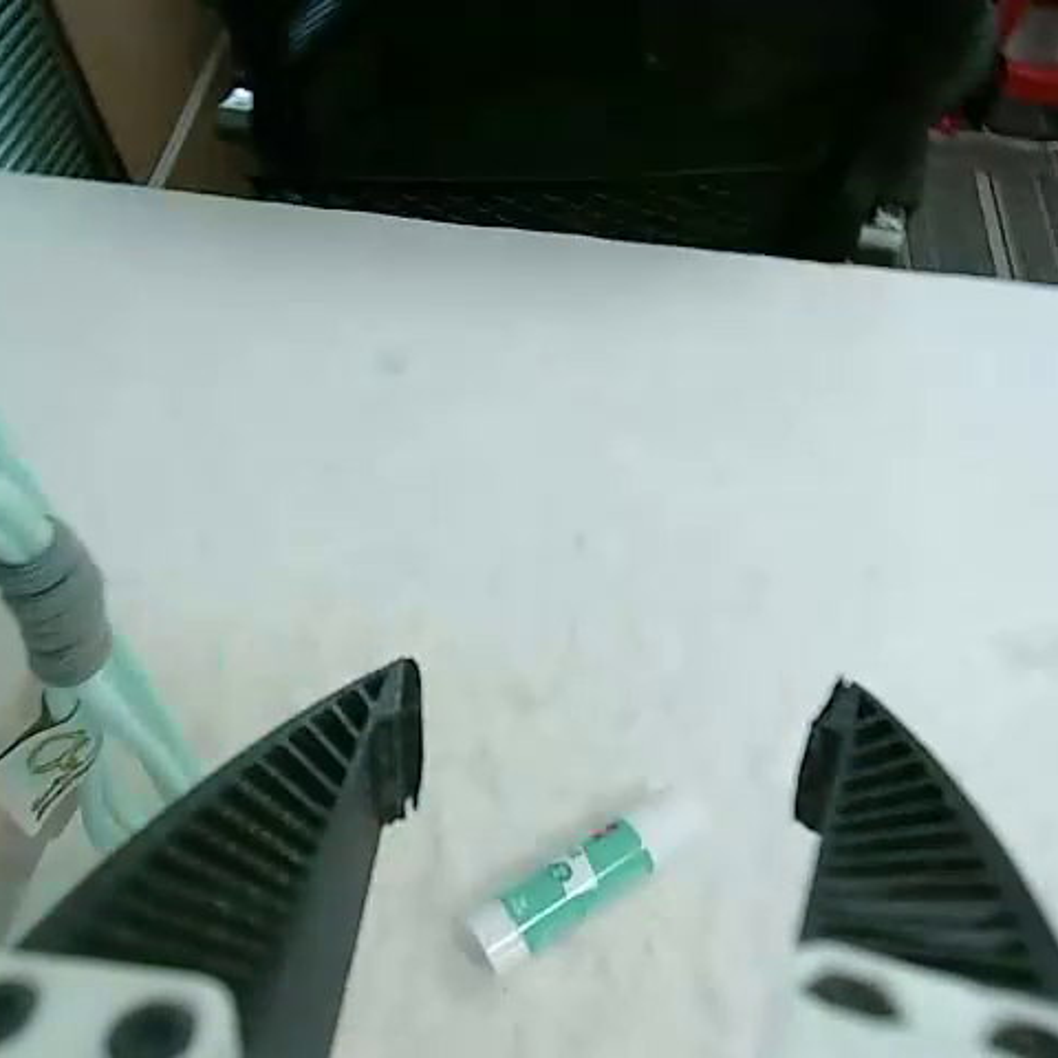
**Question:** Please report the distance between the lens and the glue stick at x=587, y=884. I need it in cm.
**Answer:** 30.2

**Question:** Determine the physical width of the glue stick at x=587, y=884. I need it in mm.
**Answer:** 20

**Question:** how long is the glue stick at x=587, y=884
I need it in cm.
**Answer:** 8.1

